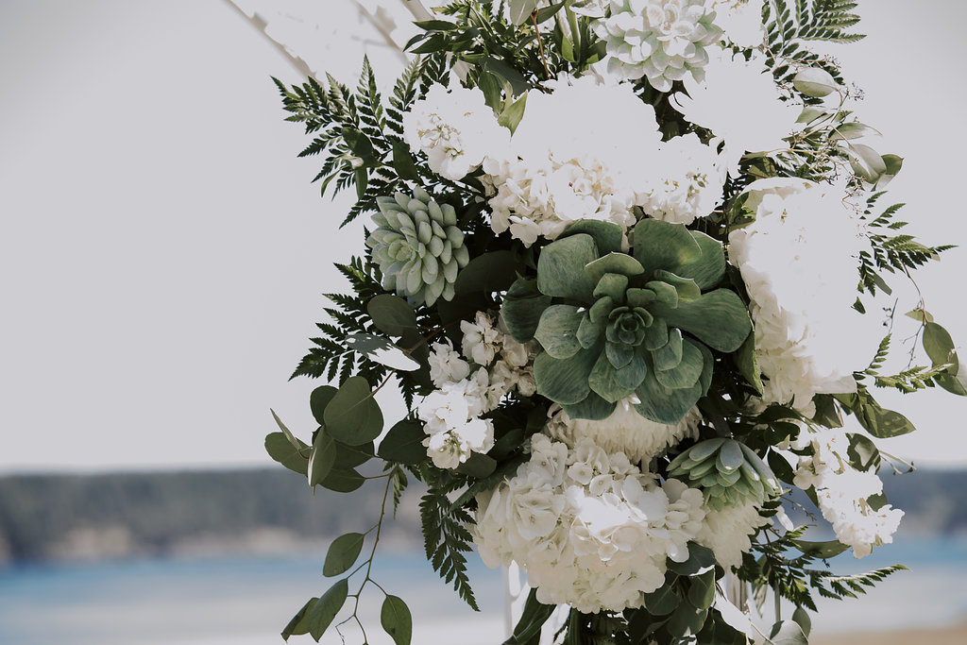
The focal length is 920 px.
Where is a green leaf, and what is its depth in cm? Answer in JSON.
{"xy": [711, 319], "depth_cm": 61.5}
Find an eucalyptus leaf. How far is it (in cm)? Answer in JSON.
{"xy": [381, 351], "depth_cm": 67.8}
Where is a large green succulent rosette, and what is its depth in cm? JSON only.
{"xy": [627, 318], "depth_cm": 61.7}
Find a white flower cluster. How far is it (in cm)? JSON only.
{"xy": [803, 289], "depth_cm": 60.2}
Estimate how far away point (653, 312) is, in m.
0.62
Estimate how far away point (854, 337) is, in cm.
61.4
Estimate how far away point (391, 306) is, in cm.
69.2
